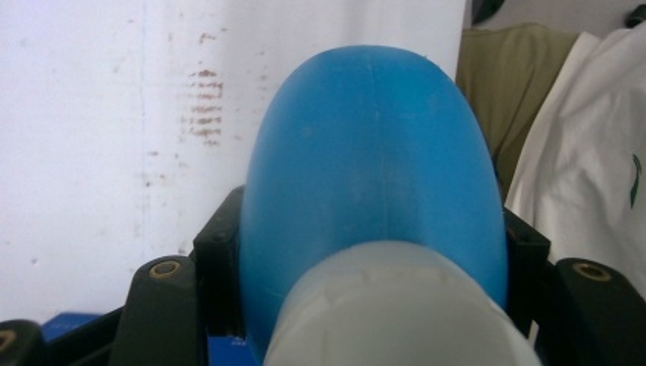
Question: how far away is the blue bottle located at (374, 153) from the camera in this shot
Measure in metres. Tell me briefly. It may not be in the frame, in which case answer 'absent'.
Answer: About 0.073 m.

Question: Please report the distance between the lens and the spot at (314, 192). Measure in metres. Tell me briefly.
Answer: Maybe 0.073 m.

